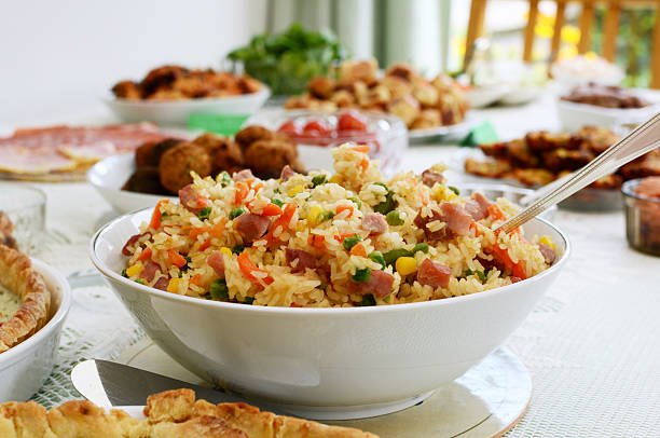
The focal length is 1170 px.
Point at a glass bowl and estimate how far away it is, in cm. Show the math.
Location: (374, 135)
Opposite edges: (253, 115), (407, 144)
Apparent size = sqrt((407 - 253)^2 + (144 - 115)^2) = 157 px
Physical size: about 14.1 cm
Distance = focal length * physical size / apparent size = 1170 * 14.1 / 157 = 105.1 cm
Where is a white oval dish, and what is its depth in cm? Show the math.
Location: (326, 336)
Opposite edges: (132, 313), (500, 342)
Apparent size = sqrt((500 - 132)^2 + (342 - 313)^2) = 369 px
Physical size: about 19.3 cm
Distance = focal length * physical size / apparent size = 1170 * 19.3 / 369 = 61.2 cm
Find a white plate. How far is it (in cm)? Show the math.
Location: (135, 201)
Opposite edges: (94, 186), (331, 158)
Apparent size = sqrt((331 - 94)^2 + (186 - 158)^2) = 239 px
Physical size: about 19.3 cm
Distance = focal length * physical size / apparent size = 1170 * 19.3 / 239 = 94.5 cm
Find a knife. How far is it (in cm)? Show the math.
Location: (142, 385)
Opposite edges: (71, 377), (296, 415)
Apparent size = sqrt((296 - 71)^2 + (415 - 377)^2) = 228 px
Physical size: about 12.3 cm
Distance = focal length * physical size / apparent size = 1170 * 12.3 / 228 = 63.1 cm
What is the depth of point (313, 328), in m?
0.594
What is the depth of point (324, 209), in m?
0.639
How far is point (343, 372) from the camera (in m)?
0.609
